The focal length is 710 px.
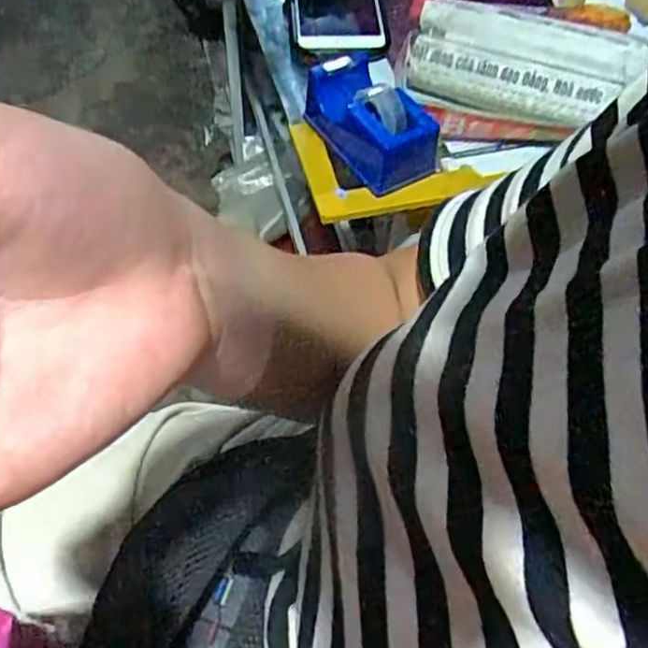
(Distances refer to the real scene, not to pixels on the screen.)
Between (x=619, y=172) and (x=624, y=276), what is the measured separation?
4.2cm

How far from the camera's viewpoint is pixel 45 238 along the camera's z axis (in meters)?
0.153

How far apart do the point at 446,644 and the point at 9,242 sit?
14.9 centimetres

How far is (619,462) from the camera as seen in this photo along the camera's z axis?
0.176m

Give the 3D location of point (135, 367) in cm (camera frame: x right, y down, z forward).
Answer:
(-4.6, 1.1, 17.3)

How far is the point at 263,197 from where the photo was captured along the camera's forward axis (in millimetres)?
1530

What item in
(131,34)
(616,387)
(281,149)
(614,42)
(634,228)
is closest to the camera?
(616,387)

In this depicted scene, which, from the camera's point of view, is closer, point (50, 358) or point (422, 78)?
point (50, 358)

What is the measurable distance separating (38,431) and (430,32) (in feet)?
1.556

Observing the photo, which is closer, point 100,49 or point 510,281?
point 510,281

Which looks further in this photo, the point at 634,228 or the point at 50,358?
the point at 634,228

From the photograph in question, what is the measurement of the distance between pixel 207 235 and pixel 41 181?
66 mm

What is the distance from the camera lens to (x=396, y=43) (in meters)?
0.595

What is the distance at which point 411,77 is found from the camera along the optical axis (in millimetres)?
548

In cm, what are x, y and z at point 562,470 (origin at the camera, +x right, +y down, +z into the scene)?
(6.2, 3.8, 18.5)

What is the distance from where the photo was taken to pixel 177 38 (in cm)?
213.1

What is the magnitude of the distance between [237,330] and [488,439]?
0.266 ft

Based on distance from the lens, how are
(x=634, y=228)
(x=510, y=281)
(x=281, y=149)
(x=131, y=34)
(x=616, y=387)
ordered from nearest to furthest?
(x=616, y=387) < (x=634, y=228) < (x=510, y=281) < (x=281, y=149) < (x=131, y=34)

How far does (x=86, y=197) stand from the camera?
0.507 feet

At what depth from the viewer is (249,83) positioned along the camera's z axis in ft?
5.482

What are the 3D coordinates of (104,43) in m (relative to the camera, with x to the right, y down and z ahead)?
(-0.653, -0.834, 2.103)

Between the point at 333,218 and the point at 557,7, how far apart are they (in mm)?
327

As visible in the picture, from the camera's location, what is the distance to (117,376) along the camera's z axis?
0.562 feet
